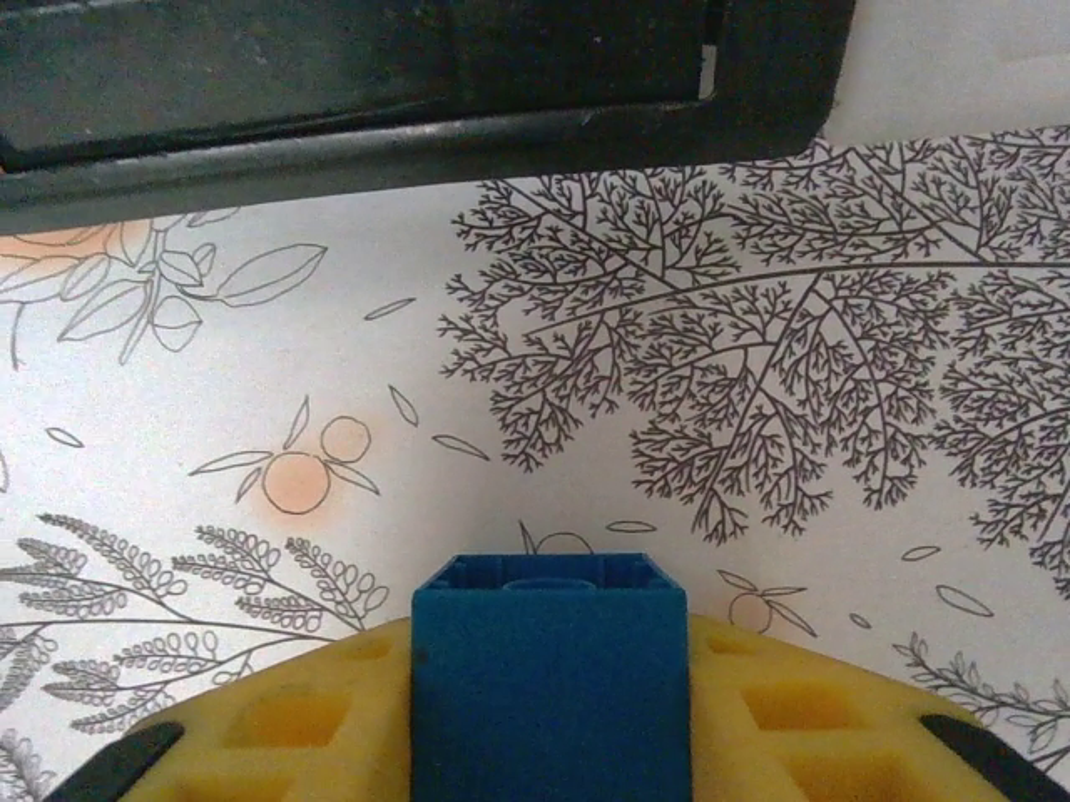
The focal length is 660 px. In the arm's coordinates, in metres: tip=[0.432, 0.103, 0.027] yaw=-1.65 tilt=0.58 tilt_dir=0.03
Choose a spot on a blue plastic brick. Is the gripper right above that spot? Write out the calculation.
Blue plastic brick: at (549, 652)
Going straight down, the gripper lands at: (548, 649)
Offset right in the image ≈ 0.001 m
Offset up in the image ≈ 0.003 m
Image right, in the arm's axes = (cos(yaw), sin(yaw)) = (cos(-1.65), sin(-1.65)) = (-0.079, -0.997)
Image up, in the arm's axes = (-sin(yaw), cos(yaw)) = (0.997, -0.079)
Move = offset right × image right + offset up × image up = 0.001 × (-0.079, -0.997) + 0.003 × (0.997, -0.079) = (0.003, -0.001) m
Target = tip + move = (0.432, 0.103) + (0.003, -0.001) = (0.435, 0.102) m
Distance to move = √(0.003² + (-0.001)²) = 0.003 m
Lined up (within 0.02 m)? 0.003 < 0.02, so yes
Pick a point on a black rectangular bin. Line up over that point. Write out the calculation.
Black rectangular bin: at (385, 101)
Going straight down, the gripper lands at: (548, 649)
Offset right in the image ≈ -0.018 m
Offset up in the image ≈ 0.069 m
Image right, in the arm's axes = (cos(yaw), sin(yaw)) = (cos(-1.65), sin(-1.65)) = (-0.079, -0.997)
Image up, in the arm's axes = (-sin(yaw), cos(yaw)) = (0.997, -0.079)
Move = offset right × image right + offset up × image up = -0.018 × (-0.079, -0.997) + 0.069 × (0.997, -0.079) = (0.070, 0.012) m
Target = tip + move = (0.432, 0.103) + (0.070, 0.012) = (0.502, 0.115) m
Distance to move = √(0.070² + 0.012²) = 0.071 m
Lined up before moving (within 0.02 m)? 0.071 ≥ 0.02, so no
